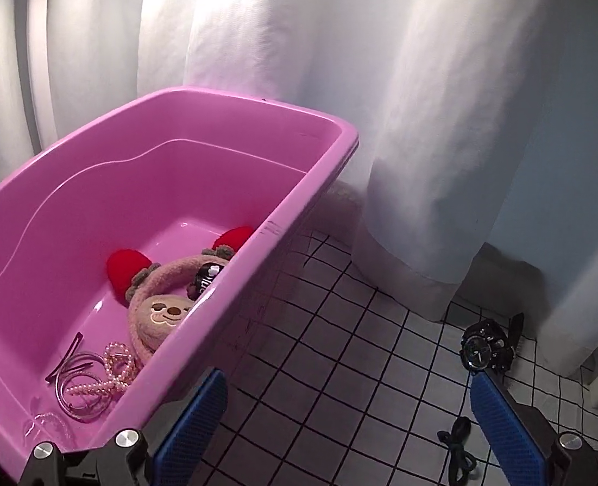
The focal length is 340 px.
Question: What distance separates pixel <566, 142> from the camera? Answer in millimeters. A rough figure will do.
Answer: 247 millimeters

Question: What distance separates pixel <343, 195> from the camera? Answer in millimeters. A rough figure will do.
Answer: 426 millimeters

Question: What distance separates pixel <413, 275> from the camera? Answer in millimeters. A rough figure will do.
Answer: 347 millimeters

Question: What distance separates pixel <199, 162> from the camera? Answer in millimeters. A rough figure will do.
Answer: 396 millimeters

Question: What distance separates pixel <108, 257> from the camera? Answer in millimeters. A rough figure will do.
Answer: 349 millimeters

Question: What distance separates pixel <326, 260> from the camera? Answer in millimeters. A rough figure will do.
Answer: 428 millimeters

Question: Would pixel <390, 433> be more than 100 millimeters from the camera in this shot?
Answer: yes

